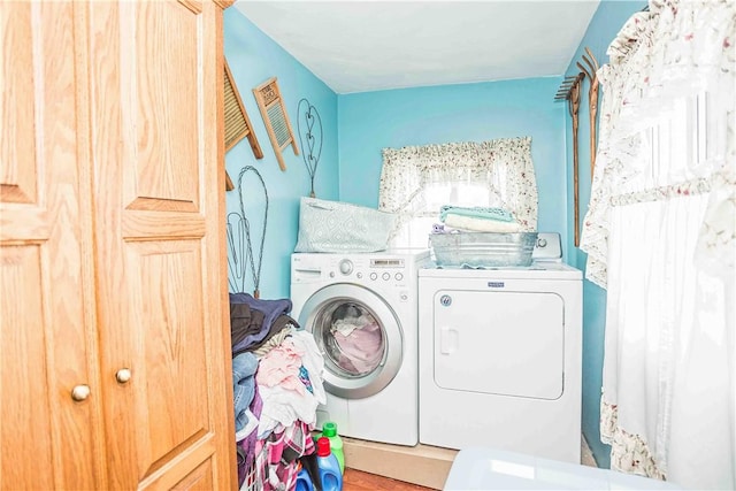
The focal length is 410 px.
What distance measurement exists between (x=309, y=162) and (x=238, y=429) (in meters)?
1.96

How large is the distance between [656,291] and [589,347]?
1.12m

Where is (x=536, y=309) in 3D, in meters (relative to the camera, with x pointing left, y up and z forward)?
(-0.84, -0.32, 2.07)

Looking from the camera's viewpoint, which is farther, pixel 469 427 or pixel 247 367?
pixel 469 427

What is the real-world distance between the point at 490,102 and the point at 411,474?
2550mm

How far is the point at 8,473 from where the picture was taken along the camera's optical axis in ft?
2.17

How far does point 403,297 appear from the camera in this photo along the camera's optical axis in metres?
2.19

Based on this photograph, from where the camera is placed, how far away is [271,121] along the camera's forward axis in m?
2.42

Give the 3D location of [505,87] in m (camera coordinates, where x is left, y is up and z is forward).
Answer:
(-1.02, 1.17, 3.08)

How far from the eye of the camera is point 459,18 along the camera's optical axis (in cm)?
219

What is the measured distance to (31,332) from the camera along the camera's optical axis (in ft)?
2.28

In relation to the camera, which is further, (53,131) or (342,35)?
(342,35)

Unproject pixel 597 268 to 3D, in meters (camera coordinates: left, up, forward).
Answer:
(-0.95, -0.10, 1.72)

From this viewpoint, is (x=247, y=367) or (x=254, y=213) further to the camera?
(x=254, y=213)

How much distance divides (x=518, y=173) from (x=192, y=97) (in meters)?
2.54

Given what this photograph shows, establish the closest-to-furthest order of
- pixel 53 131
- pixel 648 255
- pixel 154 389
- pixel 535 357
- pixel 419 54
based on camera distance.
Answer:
pixel 53 131, pixel 154 389, pixel 648 255, pixel 535 357, pixel 419 54

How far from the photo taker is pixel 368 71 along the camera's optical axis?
115 inches

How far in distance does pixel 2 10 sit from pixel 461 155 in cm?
282

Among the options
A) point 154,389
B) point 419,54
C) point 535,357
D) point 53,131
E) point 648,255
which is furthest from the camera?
point 419,54

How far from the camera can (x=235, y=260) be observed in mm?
2107

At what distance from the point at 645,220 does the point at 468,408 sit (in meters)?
1.33

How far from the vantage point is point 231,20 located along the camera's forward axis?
2086 mm

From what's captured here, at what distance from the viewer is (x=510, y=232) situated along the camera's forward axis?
7.61 ft
